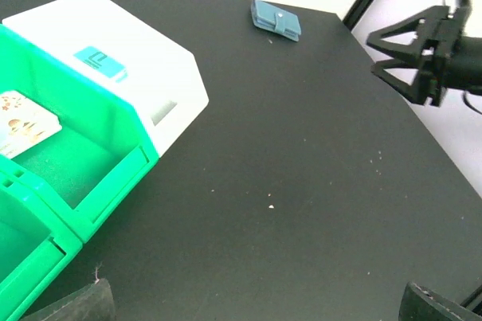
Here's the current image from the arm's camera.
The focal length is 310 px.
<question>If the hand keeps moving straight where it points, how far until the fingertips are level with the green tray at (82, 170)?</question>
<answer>About 22.5 cm along the axis.</answer>
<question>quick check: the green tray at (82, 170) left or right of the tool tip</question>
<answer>Easy: left.</answer>
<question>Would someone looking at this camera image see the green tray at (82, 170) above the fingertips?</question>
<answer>Yes.</answer>
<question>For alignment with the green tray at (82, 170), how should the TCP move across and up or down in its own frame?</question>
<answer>It's 18.3 cm left and 4.6 cm down.</answer>
